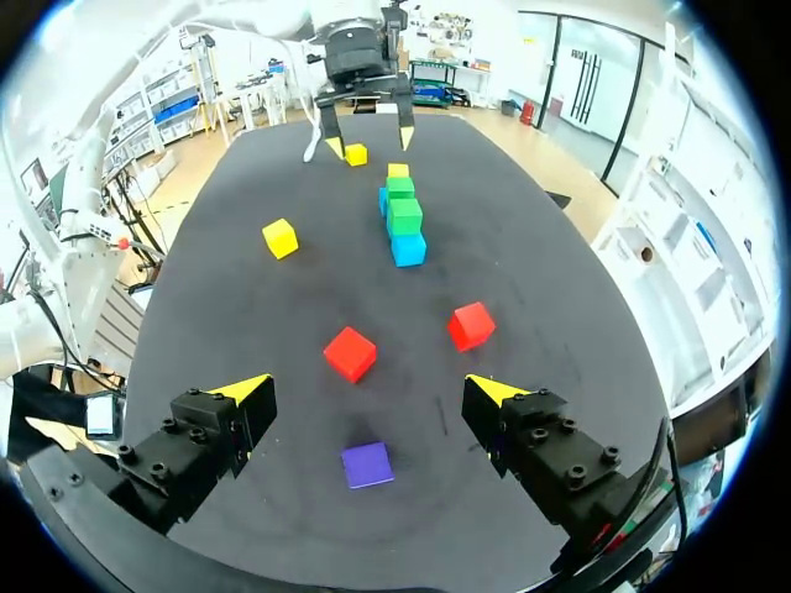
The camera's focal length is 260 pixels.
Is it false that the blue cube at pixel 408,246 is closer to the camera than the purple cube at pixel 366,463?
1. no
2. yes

2.

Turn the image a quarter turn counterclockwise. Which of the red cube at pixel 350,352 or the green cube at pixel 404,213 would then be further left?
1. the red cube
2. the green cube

2.

